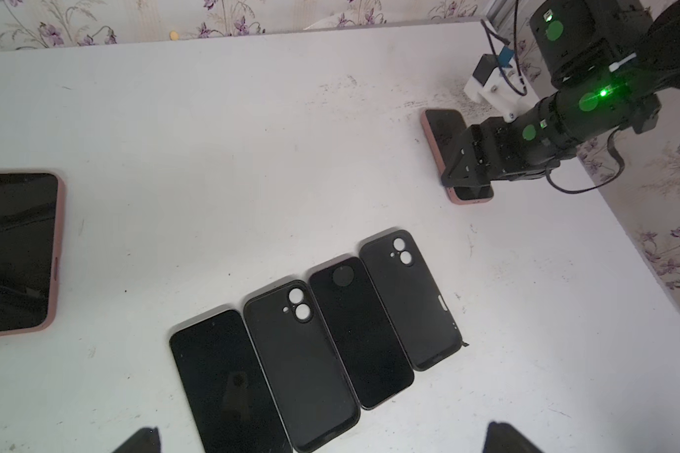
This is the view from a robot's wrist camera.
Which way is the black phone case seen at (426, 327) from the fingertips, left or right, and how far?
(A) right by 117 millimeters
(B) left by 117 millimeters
A
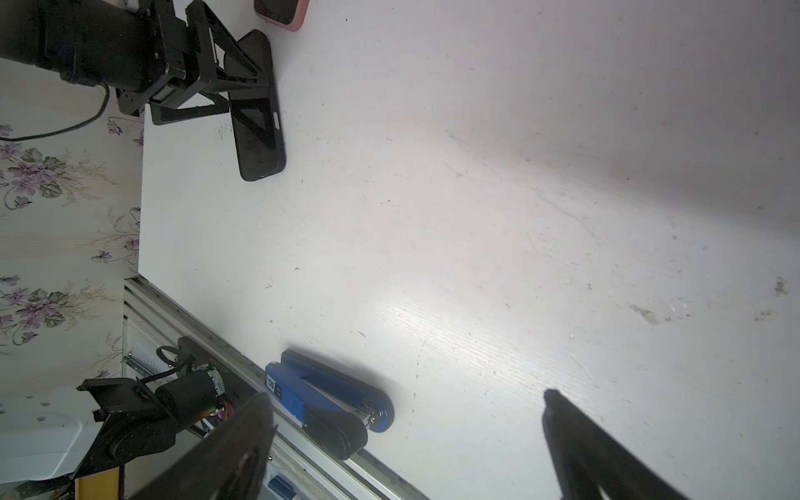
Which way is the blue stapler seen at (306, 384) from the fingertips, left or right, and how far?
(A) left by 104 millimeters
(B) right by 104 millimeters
A
